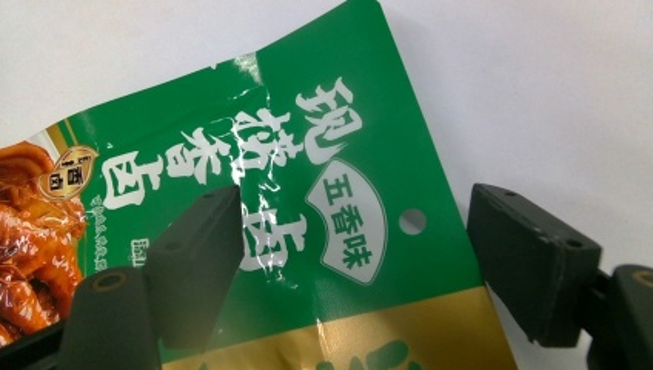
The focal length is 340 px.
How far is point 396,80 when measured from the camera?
0.380 ft

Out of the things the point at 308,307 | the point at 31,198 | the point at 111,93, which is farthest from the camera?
the point at 111,93

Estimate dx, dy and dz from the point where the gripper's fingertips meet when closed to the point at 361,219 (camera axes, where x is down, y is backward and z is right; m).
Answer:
(0.005, 0.002, 0.003)

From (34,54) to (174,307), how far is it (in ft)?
0.62

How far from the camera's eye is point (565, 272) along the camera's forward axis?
0.208ft

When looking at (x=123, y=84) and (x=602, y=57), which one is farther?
(x=123, y=84)

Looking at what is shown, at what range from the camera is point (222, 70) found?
0.441ft

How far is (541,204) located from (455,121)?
0.04m

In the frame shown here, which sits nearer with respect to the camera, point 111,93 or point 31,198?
point 31,198

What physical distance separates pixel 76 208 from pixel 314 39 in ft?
0.37

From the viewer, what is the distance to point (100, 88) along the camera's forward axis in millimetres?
158

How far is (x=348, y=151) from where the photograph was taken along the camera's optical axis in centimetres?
11.5

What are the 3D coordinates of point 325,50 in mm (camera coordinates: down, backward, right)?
(-50, -124, 0)

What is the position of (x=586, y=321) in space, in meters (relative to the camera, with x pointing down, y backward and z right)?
(0.026, -0.064, 0.050)

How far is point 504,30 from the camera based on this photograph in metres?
0.13

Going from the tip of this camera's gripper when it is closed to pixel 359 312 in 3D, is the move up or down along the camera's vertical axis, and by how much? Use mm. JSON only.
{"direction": "down", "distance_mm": 34}

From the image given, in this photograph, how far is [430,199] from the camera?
0.11 m

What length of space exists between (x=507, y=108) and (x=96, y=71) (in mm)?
185

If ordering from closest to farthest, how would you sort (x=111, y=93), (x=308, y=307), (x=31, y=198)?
(x=308, y=307)
(x=31, y=198)
(x=111, y=93)

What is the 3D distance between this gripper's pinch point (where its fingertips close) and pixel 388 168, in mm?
17

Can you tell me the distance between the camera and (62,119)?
0.519 ft

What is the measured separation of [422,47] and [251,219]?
0.315 ft

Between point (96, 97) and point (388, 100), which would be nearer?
point (388, 100)

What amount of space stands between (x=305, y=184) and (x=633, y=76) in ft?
0.40

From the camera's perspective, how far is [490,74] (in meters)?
0.13

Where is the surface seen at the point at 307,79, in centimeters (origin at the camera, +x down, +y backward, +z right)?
(-3.9, -12.3, -0.7)

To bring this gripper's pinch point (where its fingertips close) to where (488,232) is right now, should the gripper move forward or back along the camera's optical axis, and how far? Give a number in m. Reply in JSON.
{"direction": "back", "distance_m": 0.030}
